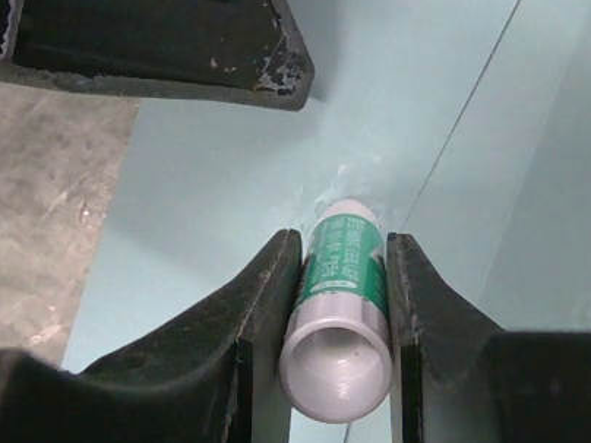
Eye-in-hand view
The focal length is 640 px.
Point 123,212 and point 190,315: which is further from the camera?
point 123,212
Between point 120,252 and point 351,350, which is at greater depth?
point 120,252
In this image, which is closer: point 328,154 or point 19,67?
point 19,67
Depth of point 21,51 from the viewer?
about 0.108 m
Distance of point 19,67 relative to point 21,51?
about 0.003 m
